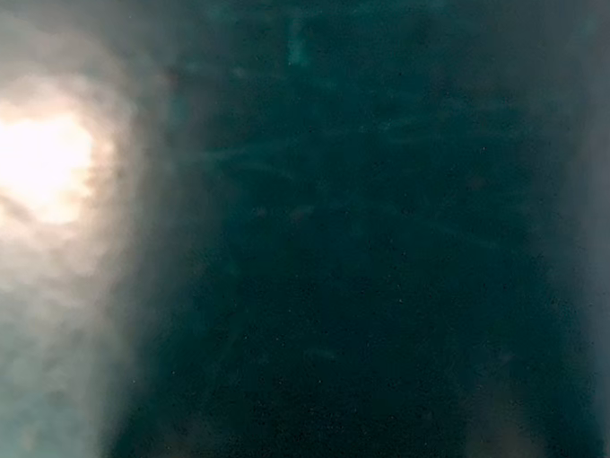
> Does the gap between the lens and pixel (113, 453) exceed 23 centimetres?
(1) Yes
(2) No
2
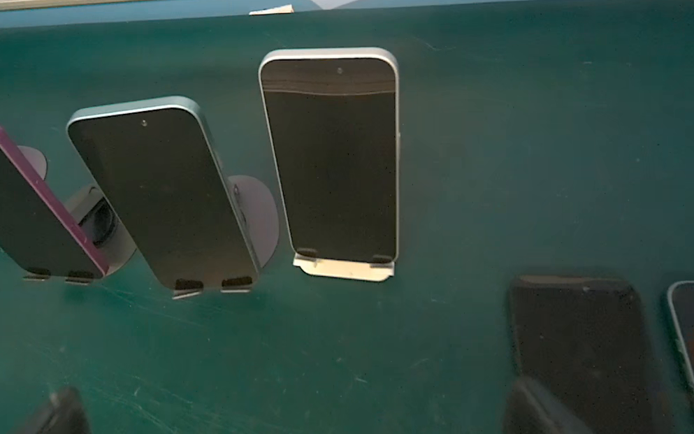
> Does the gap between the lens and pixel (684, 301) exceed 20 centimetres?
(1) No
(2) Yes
2
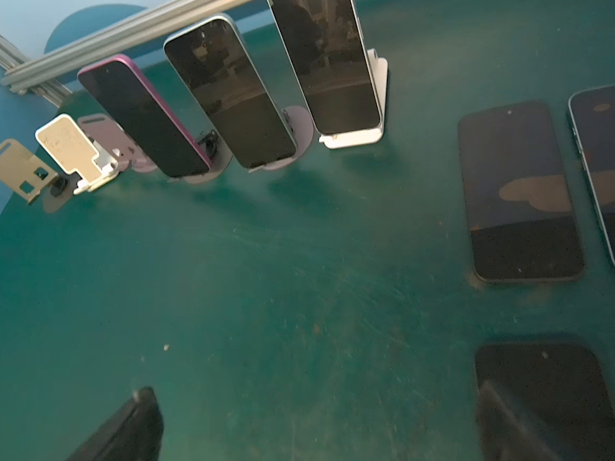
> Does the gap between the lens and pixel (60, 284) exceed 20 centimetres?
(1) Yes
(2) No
1
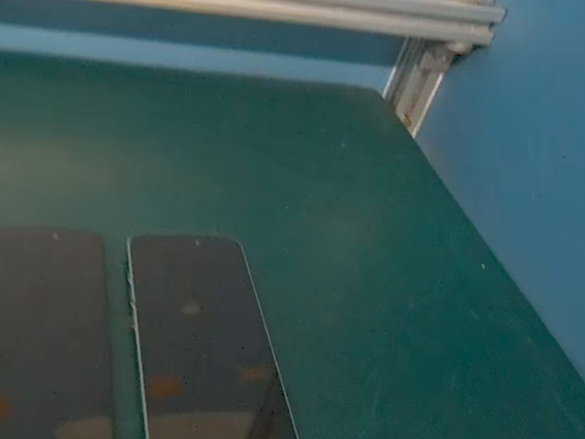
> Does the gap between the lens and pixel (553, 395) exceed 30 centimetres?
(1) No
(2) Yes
2
